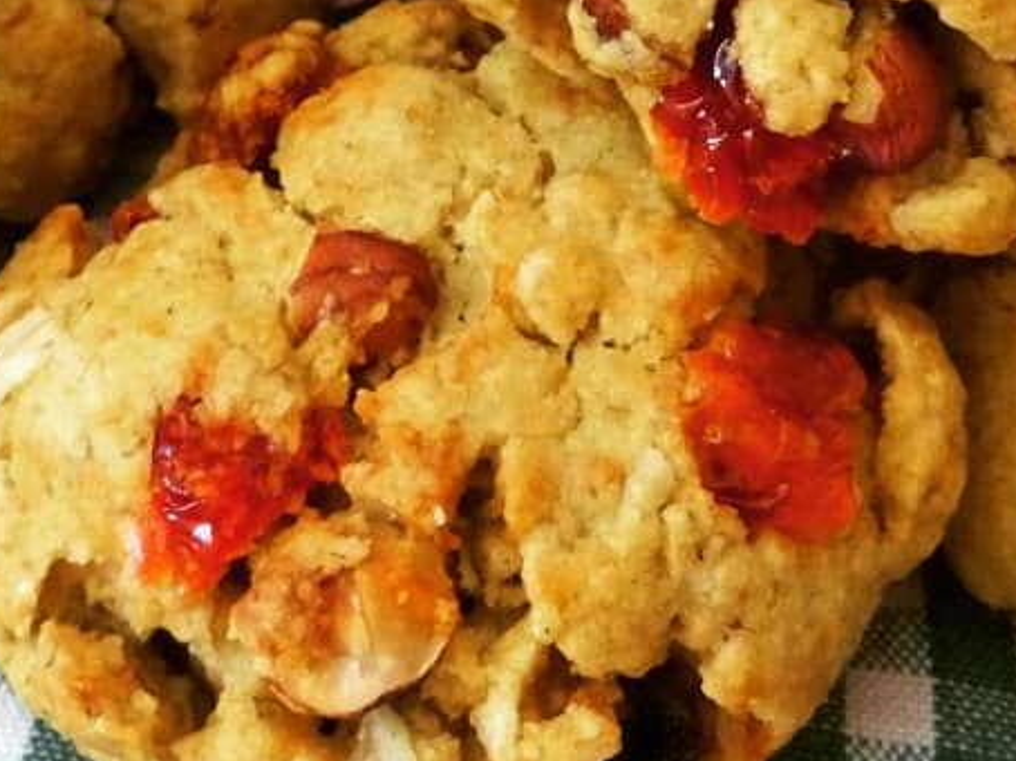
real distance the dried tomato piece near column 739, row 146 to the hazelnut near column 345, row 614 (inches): 1.7
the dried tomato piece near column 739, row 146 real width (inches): 0.6
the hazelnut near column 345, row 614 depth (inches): 8.7
